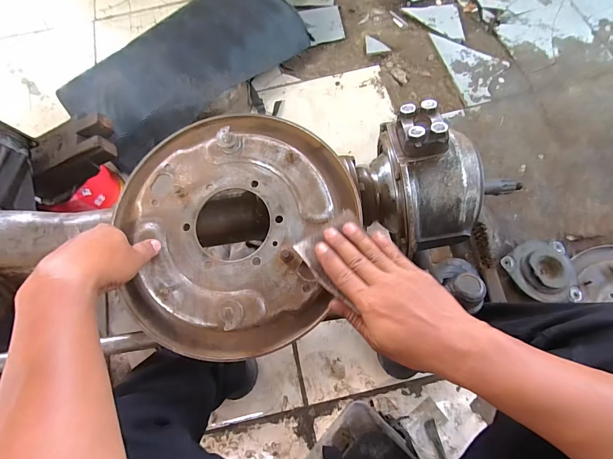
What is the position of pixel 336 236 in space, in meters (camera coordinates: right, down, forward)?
(0.031, 0.007, 0.337)

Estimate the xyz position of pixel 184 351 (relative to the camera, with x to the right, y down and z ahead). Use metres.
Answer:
(-0.136, 0.136, 0.353)

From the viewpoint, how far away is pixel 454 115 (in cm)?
81.6

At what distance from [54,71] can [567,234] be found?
142.4cm

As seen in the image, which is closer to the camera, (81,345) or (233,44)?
(81,345)

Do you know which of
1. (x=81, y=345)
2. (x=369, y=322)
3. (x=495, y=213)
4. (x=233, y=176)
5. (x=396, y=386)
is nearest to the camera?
(x=81, y=345)

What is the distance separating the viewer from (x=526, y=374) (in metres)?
0.237

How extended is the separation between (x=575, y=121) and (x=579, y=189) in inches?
7.56

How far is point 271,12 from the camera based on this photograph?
0.816 metres

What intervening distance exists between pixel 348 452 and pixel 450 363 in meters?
0.280

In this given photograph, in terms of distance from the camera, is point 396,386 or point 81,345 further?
point 396,386

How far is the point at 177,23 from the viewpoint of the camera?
0.833 metres

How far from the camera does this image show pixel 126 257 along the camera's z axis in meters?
0.303

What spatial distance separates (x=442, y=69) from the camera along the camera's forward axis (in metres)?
0.870

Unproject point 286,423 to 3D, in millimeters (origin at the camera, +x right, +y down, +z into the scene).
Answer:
(-41, 394, 644)

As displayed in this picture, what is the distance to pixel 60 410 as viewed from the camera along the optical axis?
211 millimetres

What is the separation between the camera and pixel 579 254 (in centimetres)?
67.6

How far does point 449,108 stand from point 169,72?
0.714 meters

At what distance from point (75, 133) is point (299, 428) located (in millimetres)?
732

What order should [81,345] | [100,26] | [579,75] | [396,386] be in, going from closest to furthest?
1. [81,345]
2. [396,386]
3. [579,75]
4. [100,26]

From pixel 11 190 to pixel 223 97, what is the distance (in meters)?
0.452

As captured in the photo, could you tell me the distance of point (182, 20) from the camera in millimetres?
833

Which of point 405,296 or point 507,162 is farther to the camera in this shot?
point 507,162
